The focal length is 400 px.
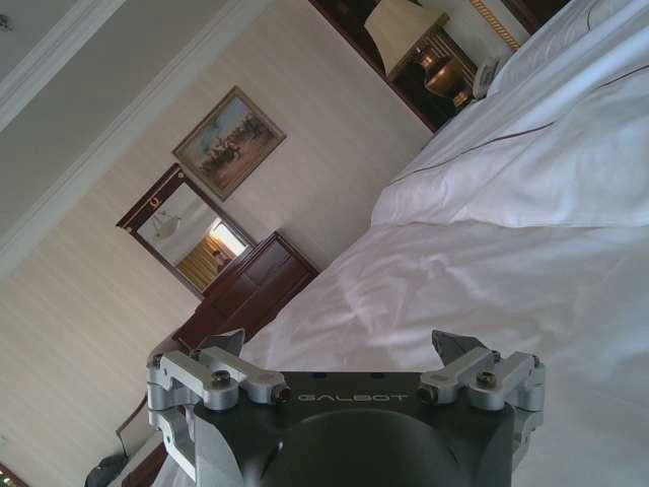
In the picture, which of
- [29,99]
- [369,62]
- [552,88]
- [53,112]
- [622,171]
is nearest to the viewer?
[622,171]

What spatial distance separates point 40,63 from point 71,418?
2964mm

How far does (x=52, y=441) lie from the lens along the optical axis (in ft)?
11.671

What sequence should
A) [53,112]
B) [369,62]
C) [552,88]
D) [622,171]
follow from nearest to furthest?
[622,171]
[552,88]
[53,112]
[369,62]

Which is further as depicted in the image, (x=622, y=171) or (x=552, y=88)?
(x=552, y=88)

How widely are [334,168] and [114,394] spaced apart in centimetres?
282.7

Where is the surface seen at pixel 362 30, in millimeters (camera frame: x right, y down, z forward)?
(352, -1799, 3276)

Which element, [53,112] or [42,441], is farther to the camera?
[42,441]

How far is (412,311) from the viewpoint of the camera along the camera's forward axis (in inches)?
23.66

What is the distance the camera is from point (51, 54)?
2.338 metres

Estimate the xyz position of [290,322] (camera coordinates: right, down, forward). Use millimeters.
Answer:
(-91, 230, 1222)

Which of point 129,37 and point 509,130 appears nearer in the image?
point 509,130

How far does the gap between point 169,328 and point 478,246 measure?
340.1 cm

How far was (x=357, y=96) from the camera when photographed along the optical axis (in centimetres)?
345.7

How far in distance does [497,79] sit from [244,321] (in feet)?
7.802

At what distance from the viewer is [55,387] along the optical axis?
11.568ft

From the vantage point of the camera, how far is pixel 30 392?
3.520 m

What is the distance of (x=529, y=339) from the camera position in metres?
0.361

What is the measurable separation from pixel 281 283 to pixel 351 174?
3.833 ft

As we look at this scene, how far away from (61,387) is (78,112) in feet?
7.895

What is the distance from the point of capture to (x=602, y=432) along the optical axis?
239 mm

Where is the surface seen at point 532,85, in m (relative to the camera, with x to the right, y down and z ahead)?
(0.407, -0.310, 0.753)

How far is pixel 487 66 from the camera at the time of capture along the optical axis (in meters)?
1.963
